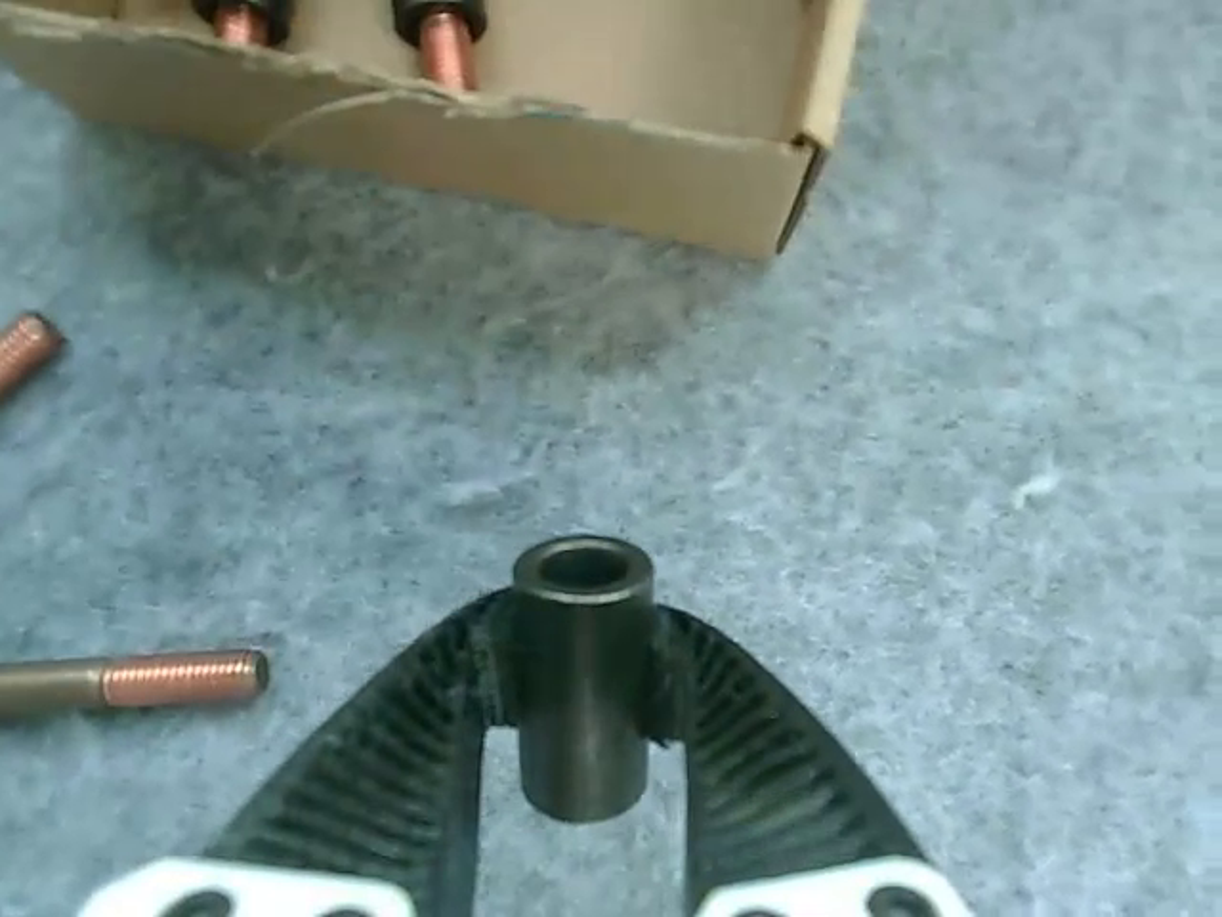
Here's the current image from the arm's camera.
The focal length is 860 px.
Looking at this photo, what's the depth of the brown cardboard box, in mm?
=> Approximately 178 millimetres
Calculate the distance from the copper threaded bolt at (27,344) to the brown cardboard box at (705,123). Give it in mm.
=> Approximately 145 millimetres
